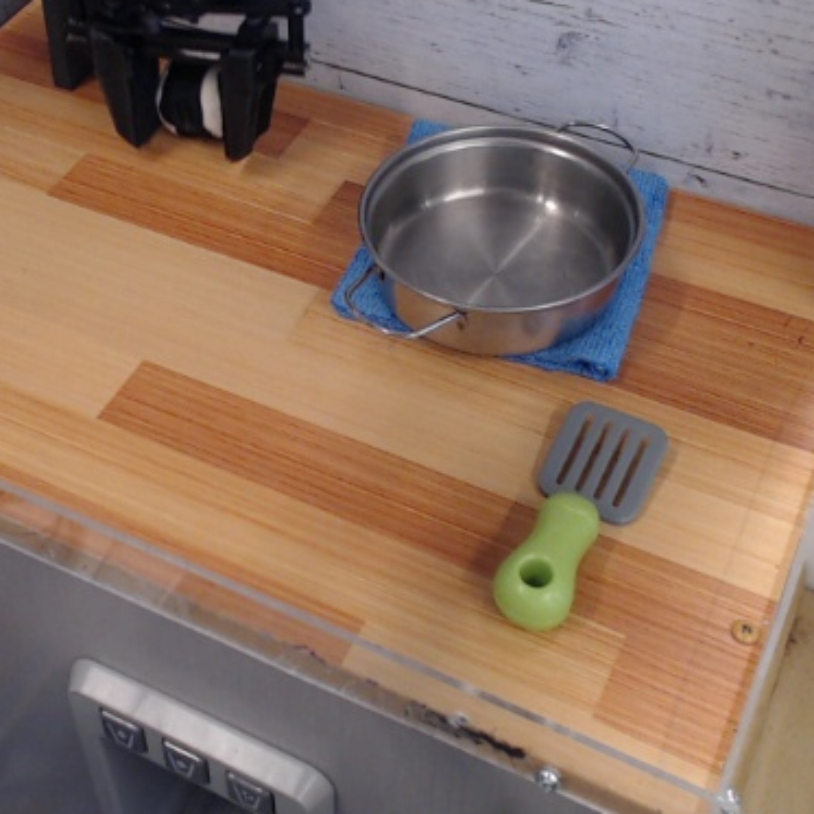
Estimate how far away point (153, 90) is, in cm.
55.2
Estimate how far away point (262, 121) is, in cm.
54.5
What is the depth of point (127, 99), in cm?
53.1
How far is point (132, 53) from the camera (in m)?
0.520
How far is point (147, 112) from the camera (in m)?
0.550
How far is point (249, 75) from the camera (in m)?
0.506
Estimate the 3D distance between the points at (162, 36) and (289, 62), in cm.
5.3
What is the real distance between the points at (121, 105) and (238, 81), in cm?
5.5
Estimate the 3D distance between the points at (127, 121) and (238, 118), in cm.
5.0
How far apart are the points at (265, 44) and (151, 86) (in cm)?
6.4
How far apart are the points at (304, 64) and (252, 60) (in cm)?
2.1
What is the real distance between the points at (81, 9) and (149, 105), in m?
0.048
